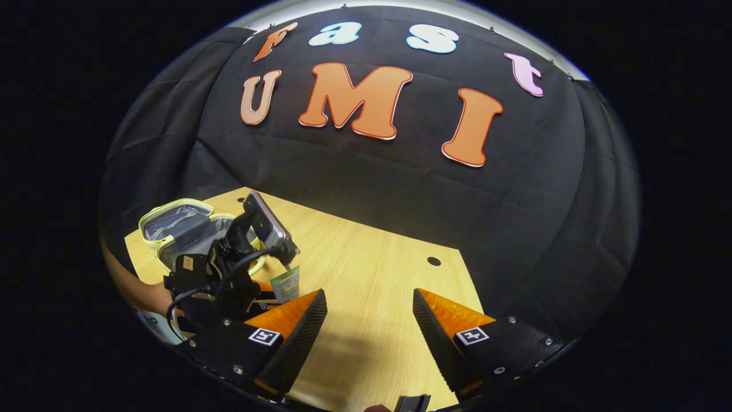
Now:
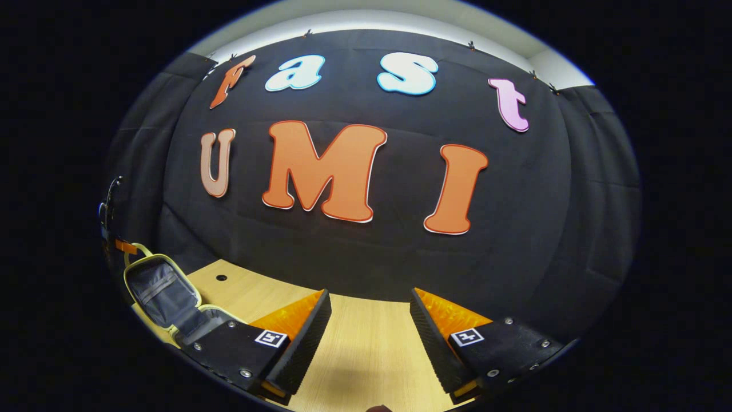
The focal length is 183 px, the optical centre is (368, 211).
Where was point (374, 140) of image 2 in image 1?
[402, 78]
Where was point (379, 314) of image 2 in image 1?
[389, 243]
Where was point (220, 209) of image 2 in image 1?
[255, 135]
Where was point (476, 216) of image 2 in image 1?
[492, 154]
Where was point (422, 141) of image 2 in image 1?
[443, 83]
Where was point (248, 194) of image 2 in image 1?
[285, 118]
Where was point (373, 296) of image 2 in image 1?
[386, 223]
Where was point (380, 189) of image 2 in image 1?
[404, 114]
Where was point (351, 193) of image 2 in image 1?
[379, 114]
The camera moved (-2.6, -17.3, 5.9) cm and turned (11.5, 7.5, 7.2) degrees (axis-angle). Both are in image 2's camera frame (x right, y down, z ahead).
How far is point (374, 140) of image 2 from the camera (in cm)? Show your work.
Match in image 1: (402, 78)
Lens distortion: too large to triangulate
Depth by eye ≈ 46.2 cm
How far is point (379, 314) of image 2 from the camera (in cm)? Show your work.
Match in image 1: (389, 243)
Lens distortion: too large to triangulate
Depth by eye ≈ 56.2 cm
